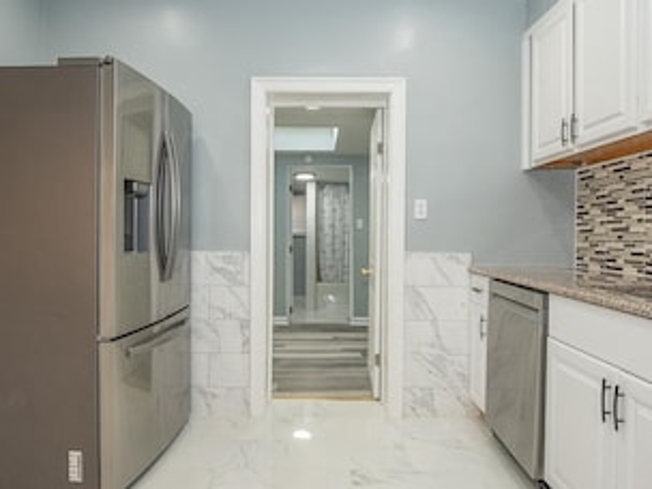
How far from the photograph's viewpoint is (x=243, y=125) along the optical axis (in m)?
3.30

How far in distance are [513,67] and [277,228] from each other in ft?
14.2

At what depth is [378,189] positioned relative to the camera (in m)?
3.66

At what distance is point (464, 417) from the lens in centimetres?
331

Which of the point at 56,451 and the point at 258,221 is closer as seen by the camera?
the point at 56,451

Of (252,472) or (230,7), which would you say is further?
(230,7)

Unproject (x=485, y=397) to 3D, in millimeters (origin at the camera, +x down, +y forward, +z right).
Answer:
(815, 2971, 849)

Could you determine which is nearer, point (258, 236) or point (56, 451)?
point (56, 451)

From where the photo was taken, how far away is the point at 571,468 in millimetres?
2008

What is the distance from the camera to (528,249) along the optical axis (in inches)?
131

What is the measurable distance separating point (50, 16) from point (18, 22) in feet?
0.99

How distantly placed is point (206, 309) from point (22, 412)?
124cm

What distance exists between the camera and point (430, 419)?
10.8ft

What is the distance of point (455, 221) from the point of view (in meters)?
3.34

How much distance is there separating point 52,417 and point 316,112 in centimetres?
365

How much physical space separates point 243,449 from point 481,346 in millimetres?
1389

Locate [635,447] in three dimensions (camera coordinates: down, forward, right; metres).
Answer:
(0.58, 1.61, 0.89)

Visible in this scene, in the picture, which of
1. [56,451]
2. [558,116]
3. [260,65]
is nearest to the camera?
[56,451]

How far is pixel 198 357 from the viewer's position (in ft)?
10.9

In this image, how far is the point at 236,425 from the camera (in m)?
3.20

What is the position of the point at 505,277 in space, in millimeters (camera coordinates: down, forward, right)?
(158, 2650, 848)

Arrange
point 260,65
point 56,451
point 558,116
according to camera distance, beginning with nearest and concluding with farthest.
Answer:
point 56,451, point 558,116, point 260,65

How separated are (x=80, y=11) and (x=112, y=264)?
189 centimetres
